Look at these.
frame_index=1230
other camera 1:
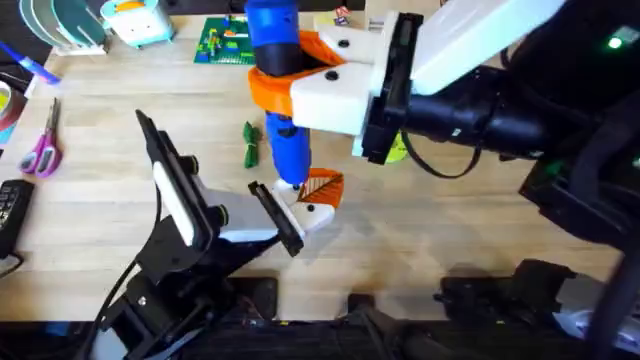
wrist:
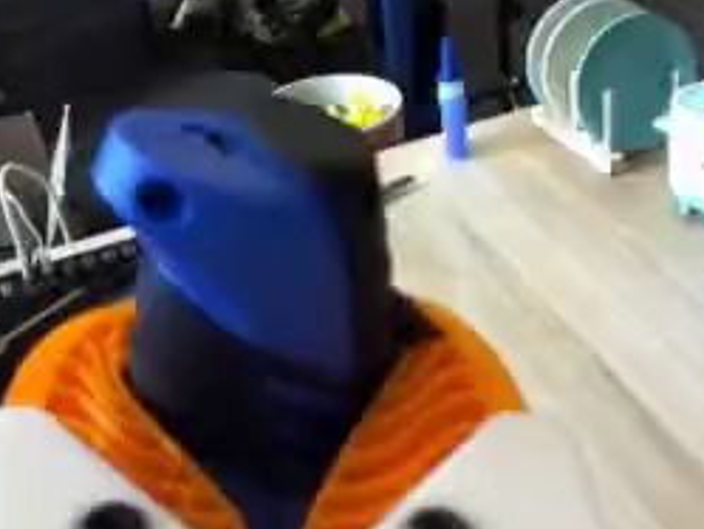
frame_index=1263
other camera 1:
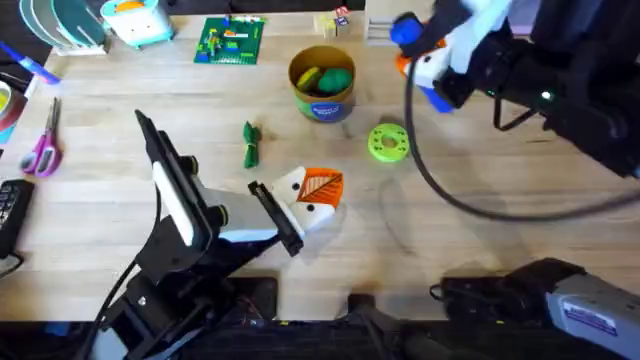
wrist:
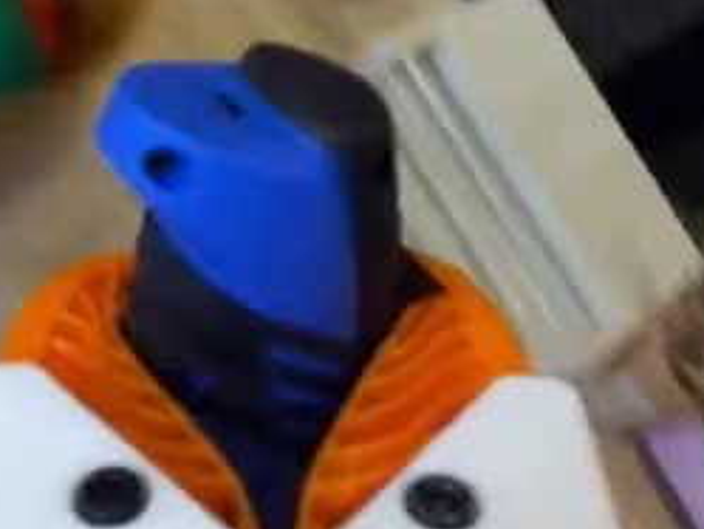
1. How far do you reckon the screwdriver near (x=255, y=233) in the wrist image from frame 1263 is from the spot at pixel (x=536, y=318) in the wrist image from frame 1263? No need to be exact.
0.4 m.
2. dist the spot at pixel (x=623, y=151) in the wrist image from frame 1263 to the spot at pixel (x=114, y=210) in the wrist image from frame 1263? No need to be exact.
0.3 m.
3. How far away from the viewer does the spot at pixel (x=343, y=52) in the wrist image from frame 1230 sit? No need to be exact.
2.6 m.
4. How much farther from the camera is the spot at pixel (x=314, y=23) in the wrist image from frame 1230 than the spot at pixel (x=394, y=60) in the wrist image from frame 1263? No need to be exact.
2.1 m.
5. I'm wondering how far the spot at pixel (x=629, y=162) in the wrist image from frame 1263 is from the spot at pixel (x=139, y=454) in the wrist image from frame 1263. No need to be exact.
0.5 m.
